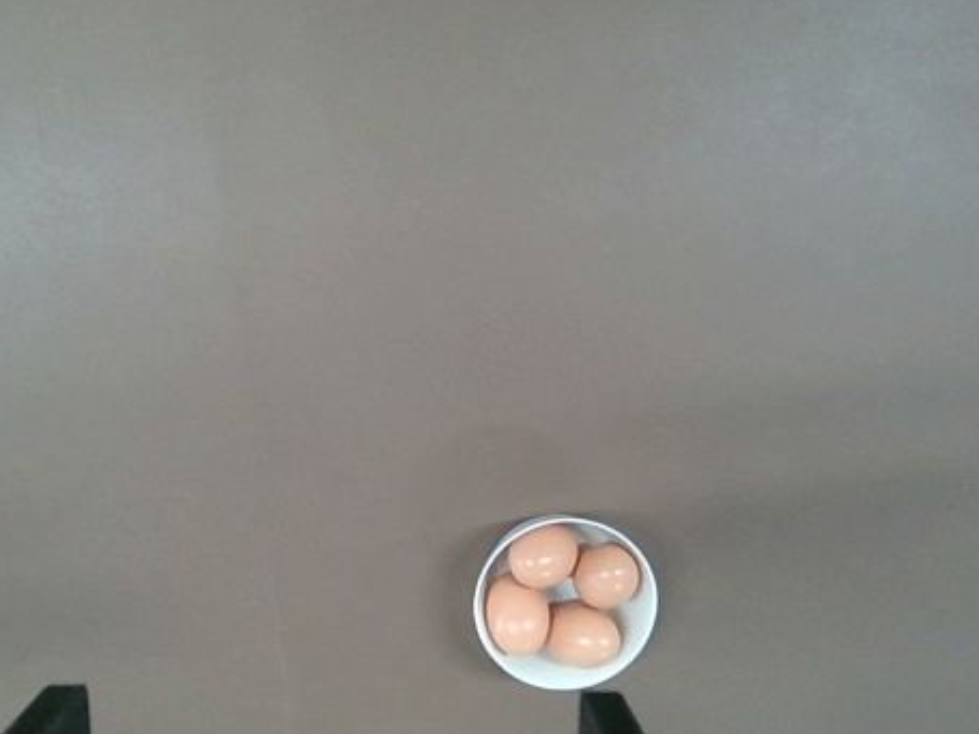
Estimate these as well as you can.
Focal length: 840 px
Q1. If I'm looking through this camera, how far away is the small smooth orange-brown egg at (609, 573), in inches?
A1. It's 21 inches away.

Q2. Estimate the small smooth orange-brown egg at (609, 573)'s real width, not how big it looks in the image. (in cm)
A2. roughly 4 centimetres

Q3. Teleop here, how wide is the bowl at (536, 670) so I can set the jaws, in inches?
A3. I'd put it at 5 inches.

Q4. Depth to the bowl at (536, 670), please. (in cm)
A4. Roughly 54 centimetres from the viewpoint.

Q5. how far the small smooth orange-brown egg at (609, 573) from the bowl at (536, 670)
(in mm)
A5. roughly 81 millimetres

